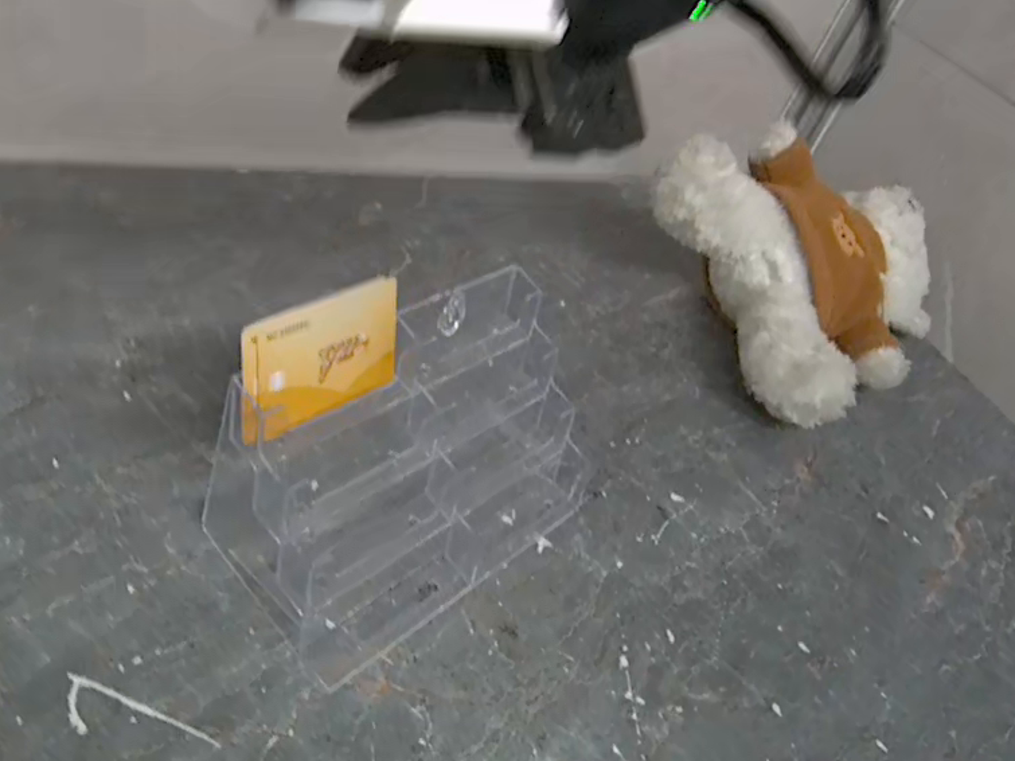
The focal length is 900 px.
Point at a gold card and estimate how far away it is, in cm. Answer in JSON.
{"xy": [317, 354], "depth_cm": 42.3}
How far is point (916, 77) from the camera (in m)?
0.878
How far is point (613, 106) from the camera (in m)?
0.304
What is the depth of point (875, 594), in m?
0.546
